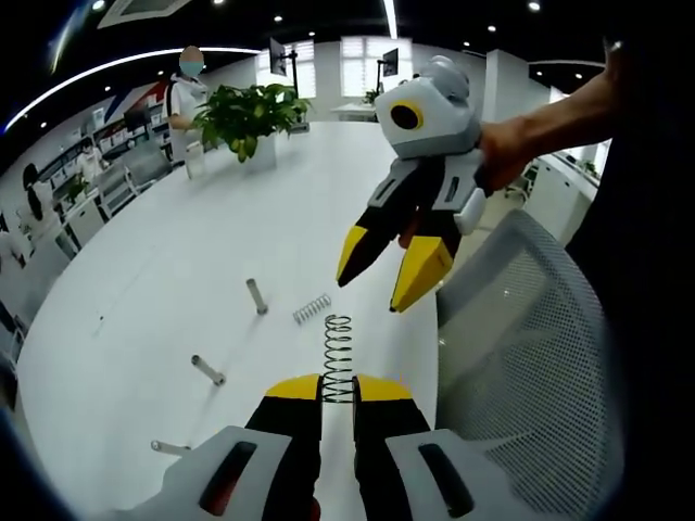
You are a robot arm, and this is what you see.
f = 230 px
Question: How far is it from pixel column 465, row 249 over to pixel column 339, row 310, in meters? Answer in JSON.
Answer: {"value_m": 1.618}

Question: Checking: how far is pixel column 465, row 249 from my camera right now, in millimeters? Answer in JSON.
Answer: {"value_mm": 1582}

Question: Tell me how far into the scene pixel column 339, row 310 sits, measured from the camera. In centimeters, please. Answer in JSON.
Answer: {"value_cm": 29.2}

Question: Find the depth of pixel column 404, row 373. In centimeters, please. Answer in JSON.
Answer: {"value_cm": 22.8}

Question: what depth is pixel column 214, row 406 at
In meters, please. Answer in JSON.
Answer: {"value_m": 0.193}

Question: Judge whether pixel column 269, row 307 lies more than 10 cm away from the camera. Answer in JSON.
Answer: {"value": true}

